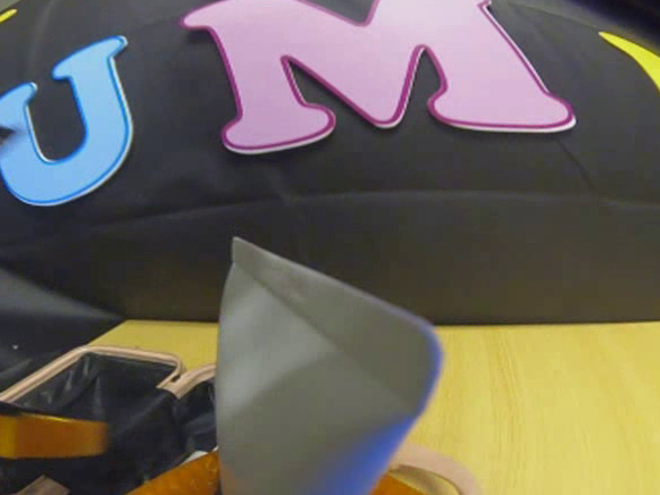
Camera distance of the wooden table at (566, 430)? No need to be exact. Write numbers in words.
Two hundred forty-nine millimetres.
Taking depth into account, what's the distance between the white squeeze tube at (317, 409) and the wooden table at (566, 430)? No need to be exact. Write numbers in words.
Three hundred forty-three millimetres.
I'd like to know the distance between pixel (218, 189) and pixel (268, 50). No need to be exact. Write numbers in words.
Two hundred one millimetres.
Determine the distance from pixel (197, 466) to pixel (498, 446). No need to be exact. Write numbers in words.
Two hundred seventy-seven millimetres.
